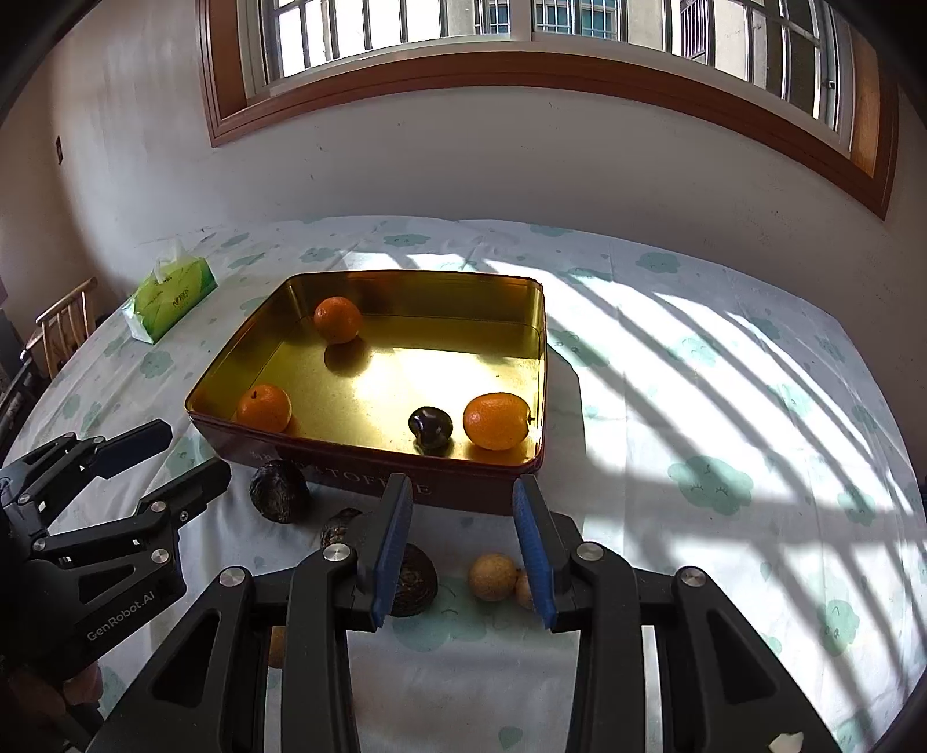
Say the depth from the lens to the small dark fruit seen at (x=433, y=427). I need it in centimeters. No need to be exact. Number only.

21

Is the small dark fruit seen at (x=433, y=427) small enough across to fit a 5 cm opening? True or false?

true

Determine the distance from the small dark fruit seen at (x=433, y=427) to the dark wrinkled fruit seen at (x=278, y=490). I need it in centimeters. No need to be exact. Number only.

10

